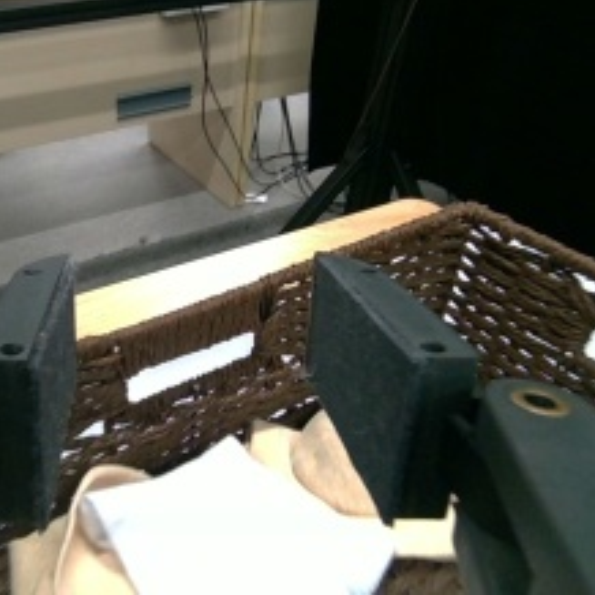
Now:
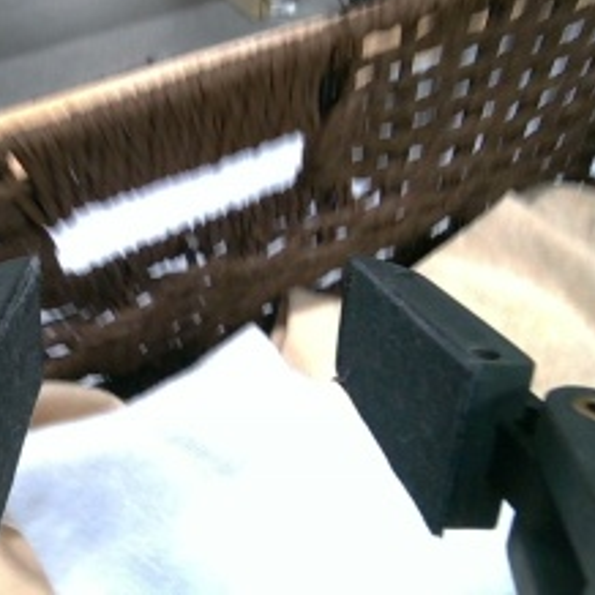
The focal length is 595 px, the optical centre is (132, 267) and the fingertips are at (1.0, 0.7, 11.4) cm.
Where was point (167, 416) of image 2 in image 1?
[180, 485]
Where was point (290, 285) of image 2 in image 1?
[253, 415]
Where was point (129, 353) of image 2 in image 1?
[159, 455]
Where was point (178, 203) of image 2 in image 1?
[188, 365]
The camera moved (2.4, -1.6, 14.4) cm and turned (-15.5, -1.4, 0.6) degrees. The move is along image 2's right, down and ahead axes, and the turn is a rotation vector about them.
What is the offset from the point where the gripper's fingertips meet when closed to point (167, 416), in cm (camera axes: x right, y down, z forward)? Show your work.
In image 1: (180, 485)
Lens distortion: small
Without the rotation = (180, 485) rotated by (15.5, 1.4, -0.6) degrees = (193, 315)
Parallax in y = 315 - 416 = -101 px
Pixels from centre = 315 - 267 = 48 px
Depth = (focal length · move down - pixels from centre · move ahead) / parallax = (595 · (-1.6) - 48 · 14.4) / (-101) = (-952 - 691.2) / (-101) = -1643.2 / (-101) = 16.3 cm
Right of the camera = (x - centre x) · depth / focal length = (167 - 132) · 16.3 / 595 = 1.0 cm
Down from the camera = (y - centre y) · depth / focal length = (416 - 267) · 16.3 / 595 = 4.1 cm
Offset = (right, down, depth) - fingertips = (1.0, 4.1, 16.3) - (1.0, 0.7, 11.4) = (0.0, 3.4, 4.9) cm
Between the fingers? no
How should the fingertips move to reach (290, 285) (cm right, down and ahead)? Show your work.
In image 1: (253, 415)
Lens distortion: small
Without the rotation = (253, 415) rotated by (15.5, 1.4, -0.6) degrees = (265, 250)
Parallax in y = 250 - 285 = -35 px
Pixels from centre = 250 - 267 = -17 px
Depth = (focal length · move down - pixels from centre · move ahead) / parallax = (595 · (-1.6) - (-17) · 14.4) / (-35) = (-952 - (-244.8)) / (-35) = -707.2 / (-35) = 20.2 cm
Right of the camera = (x - centre x) · depth / focal length = (290 - 132) · 20.2 / 595 = 5.4 cm
Down from the camera = (y - centre y) · depth / focal length = (285 - 267) · 20.2 / 595 = 0.6 cm
Offset = (right, down, depth) - fingertips = (5.4, 0.6, 20.2) - (1.0, 0.7, 11.4) = (4.4, -0.1, 8.8) cm
Between the fingers? no
